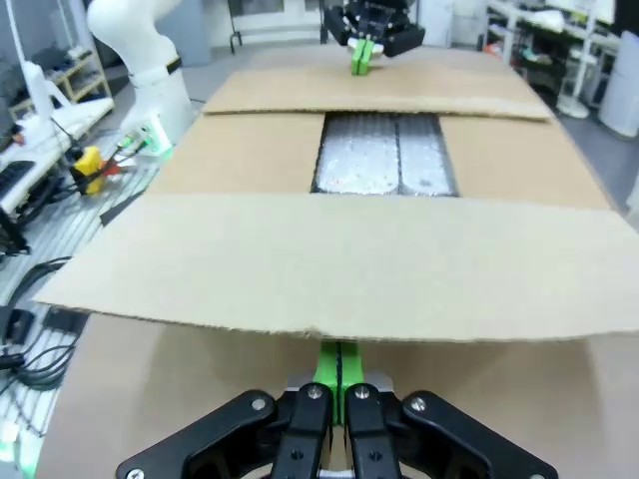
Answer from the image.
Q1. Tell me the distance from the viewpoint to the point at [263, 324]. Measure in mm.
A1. Maybe 122 mm.

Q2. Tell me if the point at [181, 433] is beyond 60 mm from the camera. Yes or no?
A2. Yes.

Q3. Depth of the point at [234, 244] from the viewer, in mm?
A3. It's 169 mm away.

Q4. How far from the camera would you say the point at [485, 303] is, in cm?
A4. Approximately 12.6 cm.

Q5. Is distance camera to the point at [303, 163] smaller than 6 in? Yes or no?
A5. No.

